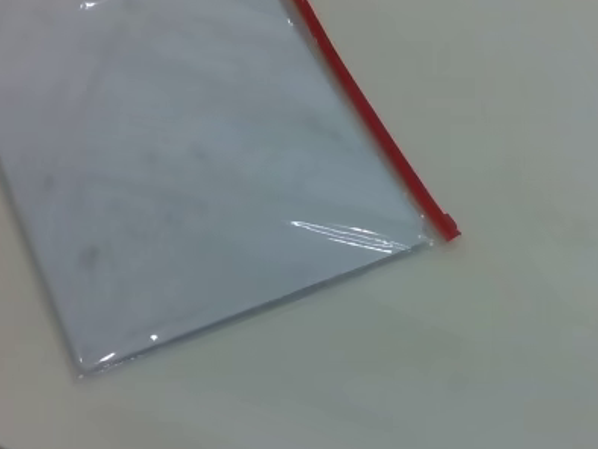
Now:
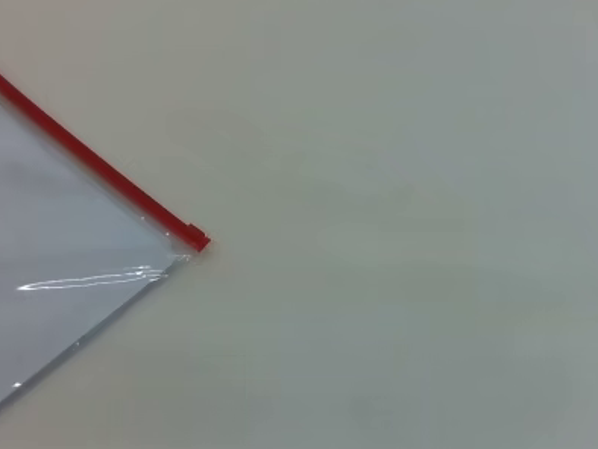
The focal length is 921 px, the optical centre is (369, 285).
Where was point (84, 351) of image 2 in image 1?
[321, 294]
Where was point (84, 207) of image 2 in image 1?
[360, 169]
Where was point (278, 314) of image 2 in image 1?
[501, 321]
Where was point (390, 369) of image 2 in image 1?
[592, 409]
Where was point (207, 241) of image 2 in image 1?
[456, 234]
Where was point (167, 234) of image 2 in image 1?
[422, 216]
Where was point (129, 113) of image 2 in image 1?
[424, 99]
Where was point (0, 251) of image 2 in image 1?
[279, 184]
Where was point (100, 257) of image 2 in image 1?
[360, 217]
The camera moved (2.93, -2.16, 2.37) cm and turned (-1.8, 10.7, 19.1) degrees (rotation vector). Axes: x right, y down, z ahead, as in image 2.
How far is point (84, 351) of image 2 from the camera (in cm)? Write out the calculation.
Same point in image 1: (321, 294)
Lens distortion: small
Without the rotation = (321, 294) rotated by (1.8, -10.7, -19.1) degrees = (149, 310)
Parallax in x = 149 − 84 = 65 px
Pixels from centre = 149 − 369 = -220 px
Depth = (focal length × move right − pixels from centre × move ahead) / parallax = (921 × 2.93 − (-220) × 2.37) / 65 = (2698.53 − (-521.4)) / 65 = 3219.93 / 65 = 49.5 cm
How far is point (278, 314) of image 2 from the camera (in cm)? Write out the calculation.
Same point in image 1: (501, 321)
Lens distortion: small
Without the rotation = (501, 321) rotated by (1.8, -10.7, -19.1) degrees = (331, 276)
Parallax in x = 331 − 278 = 53 px
Pixels from centre = 331 − 369 = -38 px
Depth = (focal length × move right − pixels from centre × move ahead) / parallax = (921 × 2.93 − (-38) × 2.37) / 53 = (2698.53 − (-90.06)) / 53 = 2788.59 / 53 = 52.6 cm
